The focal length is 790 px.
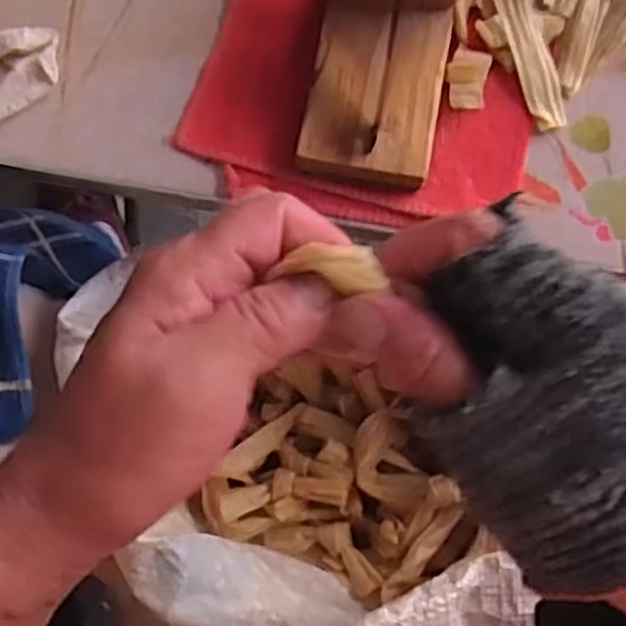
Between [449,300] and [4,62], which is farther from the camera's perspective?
[4,62]

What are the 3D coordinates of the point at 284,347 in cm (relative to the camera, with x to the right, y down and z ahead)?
(-0.8, 1.0, 22.2)

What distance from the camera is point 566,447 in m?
0.200

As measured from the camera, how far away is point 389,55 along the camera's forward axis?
1.230ft

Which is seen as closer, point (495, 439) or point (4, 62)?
point (495, 439)

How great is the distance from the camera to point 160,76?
1.286 feet

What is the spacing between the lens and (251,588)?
0.403 metres

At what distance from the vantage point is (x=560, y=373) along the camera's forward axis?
19.8 centimetres

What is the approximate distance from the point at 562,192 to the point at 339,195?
0.106 meters

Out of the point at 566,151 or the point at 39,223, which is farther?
the point at 39,223

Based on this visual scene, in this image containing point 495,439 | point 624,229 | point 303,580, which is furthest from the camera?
point 303,580

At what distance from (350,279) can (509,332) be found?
0.151 ft

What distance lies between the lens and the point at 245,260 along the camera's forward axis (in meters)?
0.230

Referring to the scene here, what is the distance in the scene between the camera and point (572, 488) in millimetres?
201

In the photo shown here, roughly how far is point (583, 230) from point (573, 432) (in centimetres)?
19.7

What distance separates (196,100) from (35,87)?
0.078m

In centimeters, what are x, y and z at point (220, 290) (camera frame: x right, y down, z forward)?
(-2.7, -0.6, 22.6)

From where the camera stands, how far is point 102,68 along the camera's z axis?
1.287ft

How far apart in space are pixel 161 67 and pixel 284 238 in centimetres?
19.8

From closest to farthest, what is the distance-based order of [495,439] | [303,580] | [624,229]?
[495,439] < [624,229] < [303,580]

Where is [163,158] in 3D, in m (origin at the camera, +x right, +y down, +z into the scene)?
(-0.071, -0.073, 0.379)

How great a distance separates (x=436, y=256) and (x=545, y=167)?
7.48 inches

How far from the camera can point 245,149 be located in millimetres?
375
